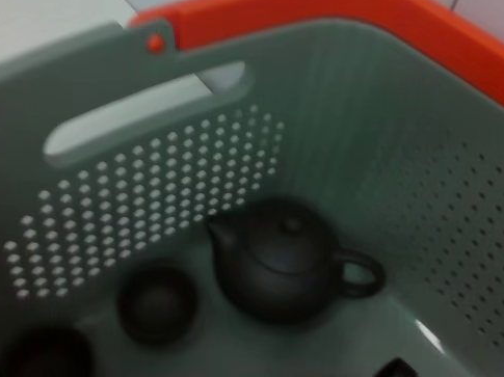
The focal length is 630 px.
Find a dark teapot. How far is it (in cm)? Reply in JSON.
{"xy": [279, 258], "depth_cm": 35.6}
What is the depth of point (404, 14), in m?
0.315
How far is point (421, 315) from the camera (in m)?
0.392
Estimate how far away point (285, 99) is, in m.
0.359
